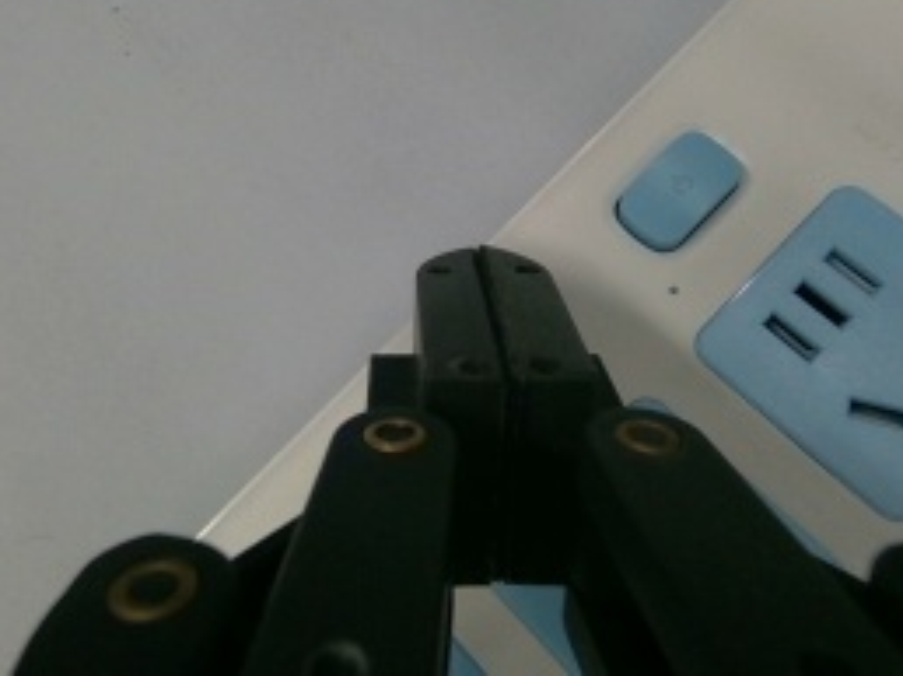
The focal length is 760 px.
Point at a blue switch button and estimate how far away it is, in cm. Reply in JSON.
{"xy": [677, 190], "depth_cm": 11.1}
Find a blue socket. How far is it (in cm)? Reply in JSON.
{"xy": [883, 348], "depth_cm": 10.0}
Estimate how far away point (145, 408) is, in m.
0.14
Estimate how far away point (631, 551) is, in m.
0.06
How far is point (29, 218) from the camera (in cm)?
16.4
